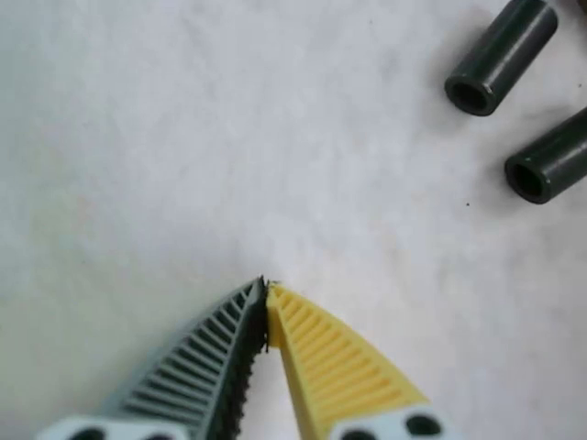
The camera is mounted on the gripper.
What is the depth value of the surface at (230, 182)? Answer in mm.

144 mm

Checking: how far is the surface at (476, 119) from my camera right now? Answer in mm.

145 mm

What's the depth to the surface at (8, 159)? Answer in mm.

144 mm

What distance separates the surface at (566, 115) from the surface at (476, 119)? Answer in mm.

32 mm

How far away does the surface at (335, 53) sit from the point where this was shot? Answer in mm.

145 mm

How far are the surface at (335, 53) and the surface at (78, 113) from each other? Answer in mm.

90 mm

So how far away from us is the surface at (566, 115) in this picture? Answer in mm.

145 mm

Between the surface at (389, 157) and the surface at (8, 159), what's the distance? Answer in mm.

131 mm

